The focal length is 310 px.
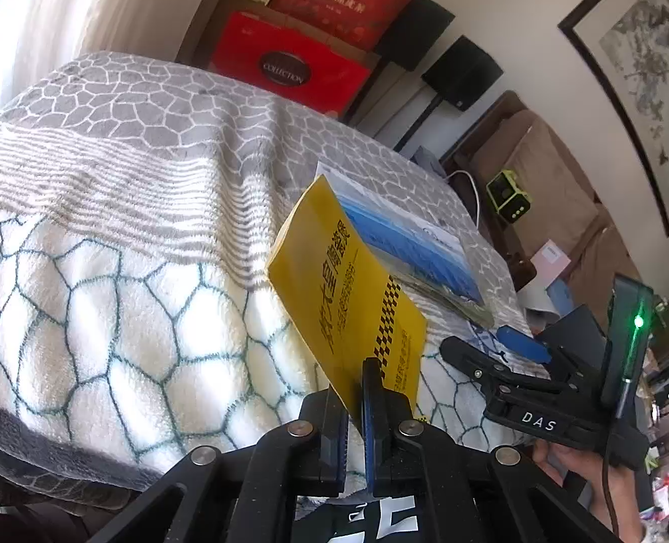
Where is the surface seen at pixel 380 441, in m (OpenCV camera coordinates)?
(0.012, 0.045, 0.073)

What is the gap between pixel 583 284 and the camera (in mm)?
1109

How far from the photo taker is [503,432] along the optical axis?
17.4cm

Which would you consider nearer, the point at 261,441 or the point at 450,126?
the point at 261,441

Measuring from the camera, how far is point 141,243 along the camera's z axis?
134 millimetres

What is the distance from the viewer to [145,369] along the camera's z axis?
0.10 metres

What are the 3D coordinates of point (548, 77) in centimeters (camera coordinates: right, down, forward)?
(81.9, -78.7, 82.9)

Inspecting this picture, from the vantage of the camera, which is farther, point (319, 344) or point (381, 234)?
point (381, 234)

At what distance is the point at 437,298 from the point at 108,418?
22.5 centimetres

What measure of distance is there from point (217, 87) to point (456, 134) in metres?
1.05

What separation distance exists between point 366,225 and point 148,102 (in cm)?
22.3

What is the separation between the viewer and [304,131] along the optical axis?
0.31 meters

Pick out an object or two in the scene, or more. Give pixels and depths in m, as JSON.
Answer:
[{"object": "yellow paper booklet", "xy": [351, 296], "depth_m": 0.136}]

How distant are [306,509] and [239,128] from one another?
285 millimetres

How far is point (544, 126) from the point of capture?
2.699 ft

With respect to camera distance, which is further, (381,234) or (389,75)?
(389,75)

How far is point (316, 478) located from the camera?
63 mm

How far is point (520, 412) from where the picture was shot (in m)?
0.13
